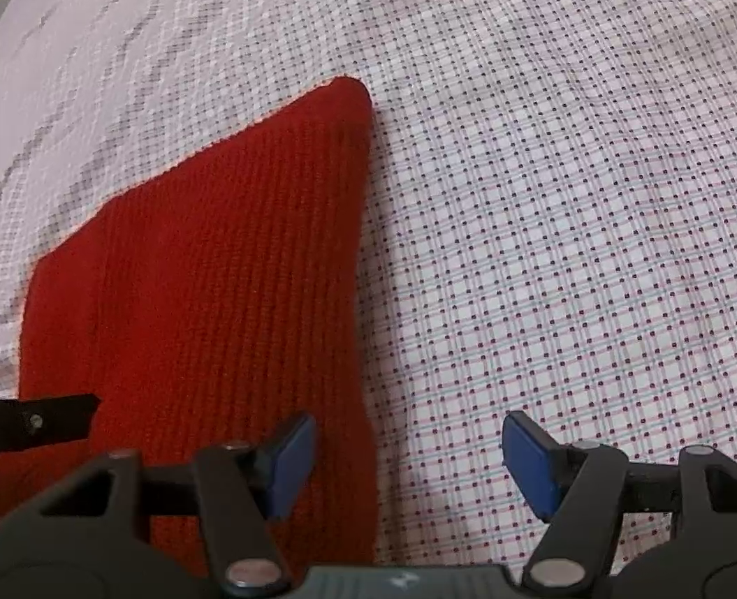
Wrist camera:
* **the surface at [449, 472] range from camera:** 18 cm
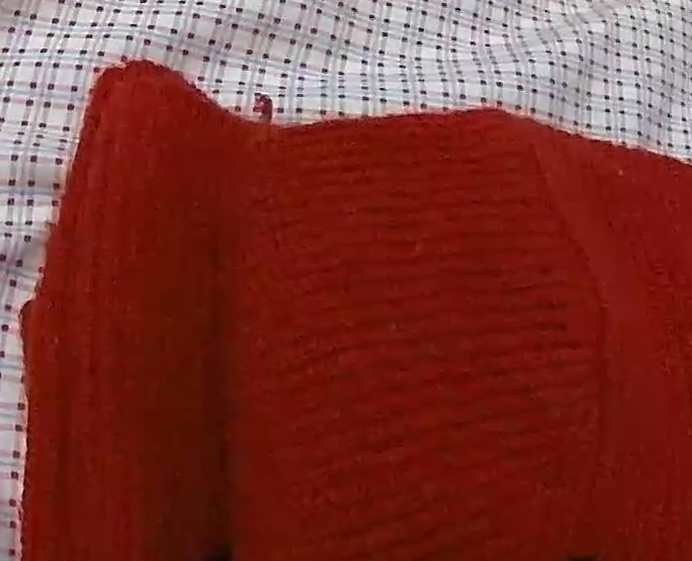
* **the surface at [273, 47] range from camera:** 24 cm
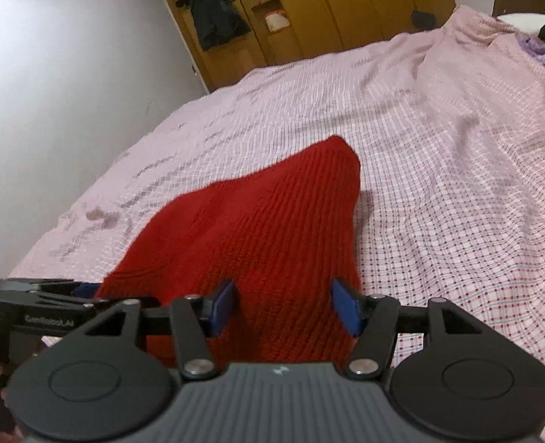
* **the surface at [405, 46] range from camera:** 92 cm
